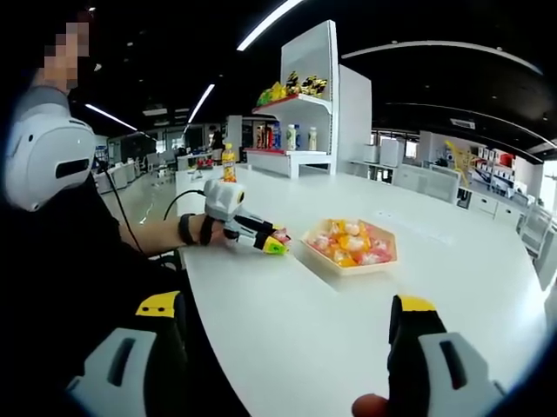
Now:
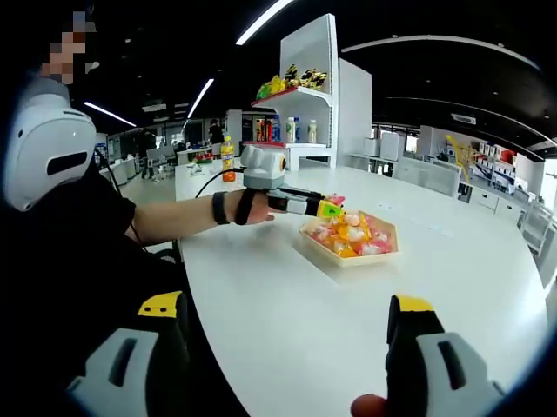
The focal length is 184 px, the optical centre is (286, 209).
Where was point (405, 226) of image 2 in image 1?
[404, 234]
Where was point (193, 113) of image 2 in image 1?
[194, 118]
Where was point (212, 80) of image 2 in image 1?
[213, 85]
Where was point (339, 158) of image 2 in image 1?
[339, 165]
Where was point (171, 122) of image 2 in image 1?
[172, 127]
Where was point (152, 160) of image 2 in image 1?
[152, 164]
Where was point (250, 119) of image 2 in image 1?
[250, 125]
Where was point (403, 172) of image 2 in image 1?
[402, 178]
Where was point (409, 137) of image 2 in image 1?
[408, 143]
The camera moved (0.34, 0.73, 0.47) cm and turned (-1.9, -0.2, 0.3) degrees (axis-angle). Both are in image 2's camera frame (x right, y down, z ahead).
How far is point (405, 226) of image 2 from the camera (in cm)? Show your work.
In image 1: (404, 234)
Lens distortion: too large to triangulate
Estimated depth: about 43.2 cm
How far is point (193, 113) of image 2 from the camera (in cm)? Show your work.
In image 1: (194, 118)
Lens distortion: too large to triangulate
Estimated depth: about 534.6 cm
